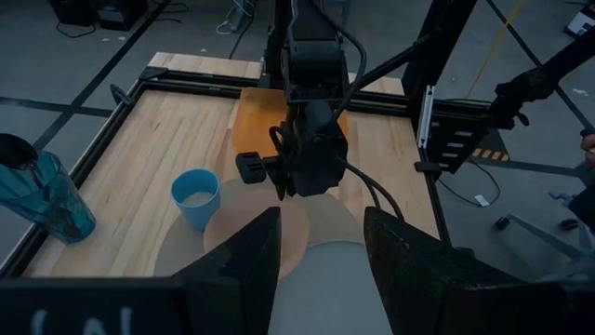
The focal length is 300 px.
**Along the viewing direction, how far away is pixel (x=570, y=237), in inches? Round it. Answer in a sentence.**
The distance from the camera to pixel (x=570, y=237) is 62 in.

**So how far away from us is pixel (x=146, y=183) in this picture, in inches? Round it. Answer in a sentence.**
From the lens, pixel (x=146, y=183) is about 24 in away.

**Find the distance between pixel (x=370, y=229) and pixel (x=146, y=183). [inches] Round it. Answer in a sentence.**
The 3D distance between pixel (x=370, y=229) and pixel (x=146, y=183) comes to 24 in.

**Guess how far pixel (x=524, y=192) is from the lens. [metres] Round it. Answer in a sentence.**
Measured from the camera, pixel (x=524, y=192) is 1.78 m away.

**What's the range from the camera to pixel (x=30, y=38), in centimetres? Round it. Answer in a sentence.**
The distance between the lens and pixel (x=30, y=38) is 251 cm.

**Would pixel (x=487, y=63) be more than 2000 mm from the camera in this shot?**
Yes

